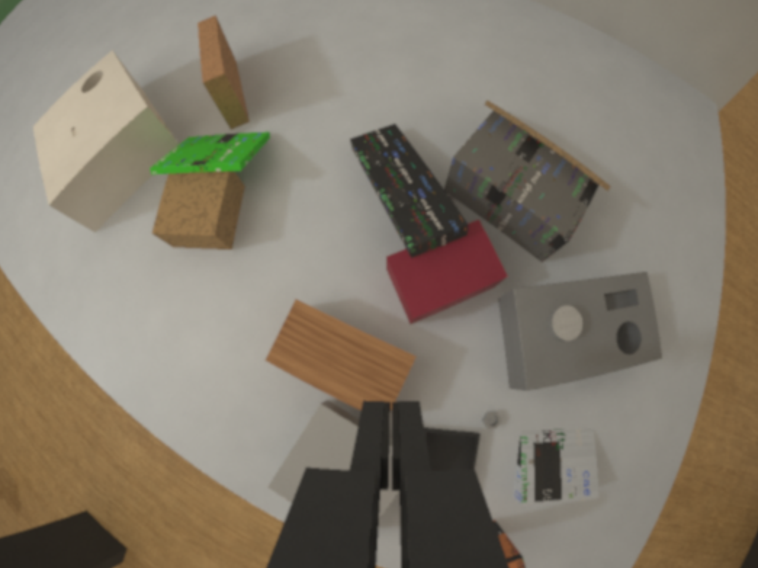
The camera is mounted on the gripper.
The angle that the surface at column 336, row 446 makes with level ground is 0 degrees.
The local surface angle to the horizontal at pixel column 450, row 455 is 0 degrees.
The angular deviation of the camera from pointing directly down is 13 degrees.
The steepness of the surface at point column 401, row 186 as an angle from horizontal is 17 degrees.
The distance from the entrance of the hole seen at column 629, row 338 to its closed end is 26 mm.
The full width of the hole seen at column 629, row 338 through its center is 27 mm.
